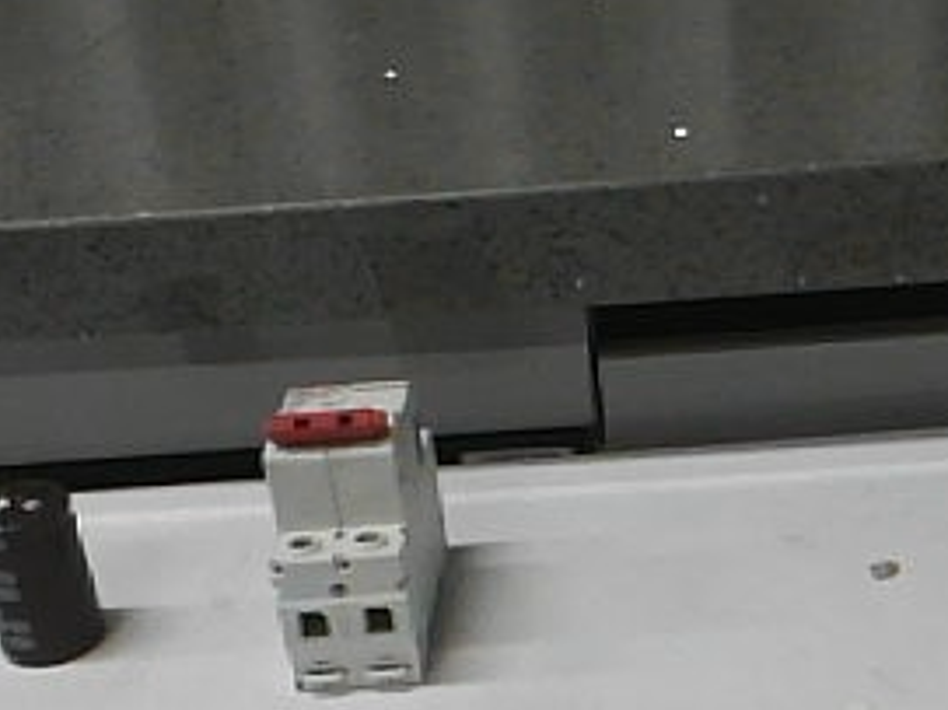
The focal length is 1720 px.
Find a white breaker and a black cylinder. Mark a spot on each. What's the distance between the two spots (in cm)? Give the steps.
White breaker: pixel (355, 564), depth ≈ 45.0 cm
Black cylinder: pixel (22, 529), depth ≈ 47.5 cm
Difference across the image ≈ 9.5 cm
Depth difference = 47.5 − 45.0 = 2.5 cm
Straight-line distance = √(difference across the image² + depth difference²) = √(9.5² + 2.5²) = 9.8 cm
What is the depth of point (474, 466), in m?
0.585
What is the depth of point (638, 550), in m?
0.524
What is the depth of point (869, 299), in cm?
57.6
